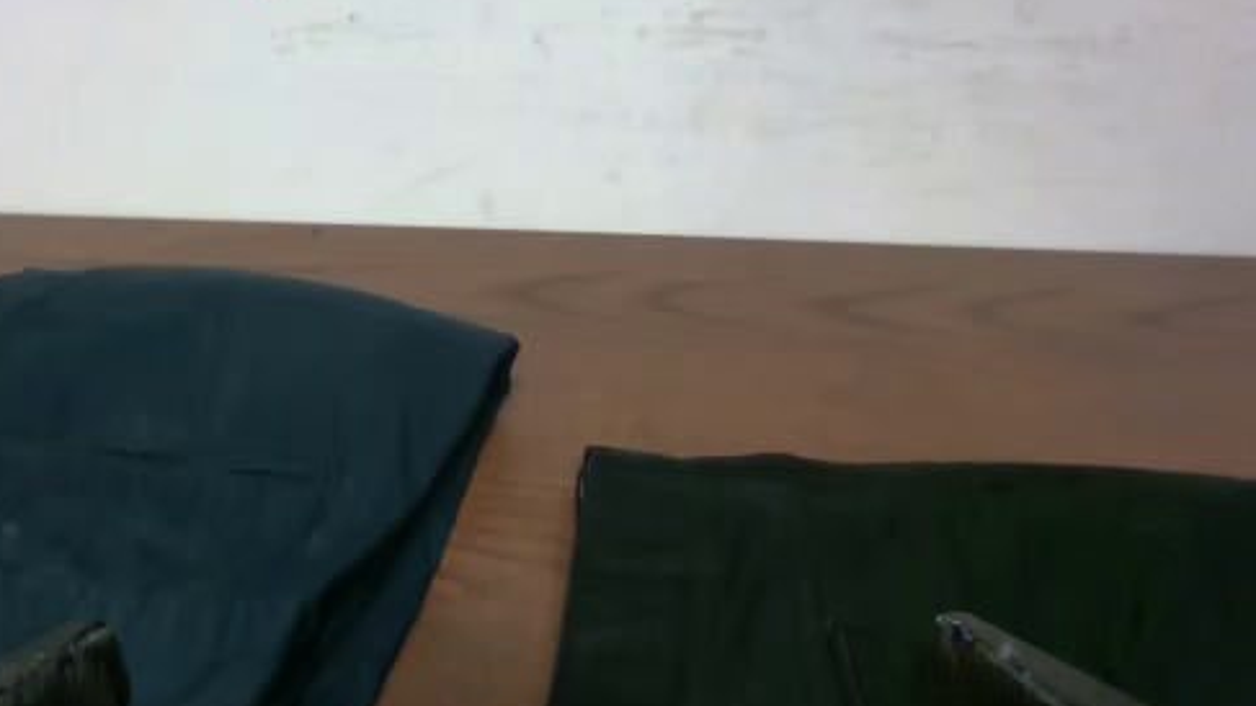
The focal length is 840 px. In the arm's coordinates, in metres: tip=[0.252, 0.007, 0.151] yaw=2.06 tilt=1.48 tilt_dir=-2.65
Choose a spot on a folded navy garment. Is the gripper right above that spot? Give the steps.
Folded navy garment: at (107, 493)
Going straight down, the gripper lands: below the picture
Error right in the picture ≈ -0.147 m
Error up in the picture ≈ 0.165 m
Picture right, in the arm's axes = (cos(yaw), sin(yaw)) = (cos(2.06), sin(2.06)) = (-0.470, 0.883)
Picture up, in the arm's axes = (-sin(yaw), cos(yaw)) = (-0.883, -0.470)
Move = error right × picture right + error up × picture up = -0.147 × (-0.470, 0.883) + 0.165 × (-0.883, -0.470) = (-0.077, -0.207) m
Target = tip + move = (0.252, 0.007) + (-0.077, -0.207) = (0.175, -0.200) m
Length of the move = √((-0.077)² + (-0.207)²) = 0.221 m
Lined up (within 0.02 m)? 0.221 ≥ 0.02, so no
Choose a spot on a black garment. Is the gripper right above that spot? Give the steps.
Black garment: at (922, 614)
Going straight down, the gripper lands: below the picture
Error right in the picture ≈ 0.147 m
Error up in the picture ≈ 0.147 m
Picture right, in the arm's axes = (cos(yaw), sin(yaw)) = (cos(2.06), sin(2.06)) = (-0.470, 0.883)
Picture up, in the arm's axes = (-sin(yaw), cos(yaw)) = (-0.883, -0.470)
Move = error right × picture right + error up × picture up = 0.147 × (-0.470, 0.883) + 0.147 × (-0.883, -0.470) = (-0.199, 0.061) m
Target = tip + move = (0.252, 0.007) + (-0.199, 0.061) = (0.053, 0.068) m
Length of the move = √((-0.199)² + 0.061²) = 0.208 m
Lined up (within 0.02 m)? 0.208 ≥ 0.02, so no
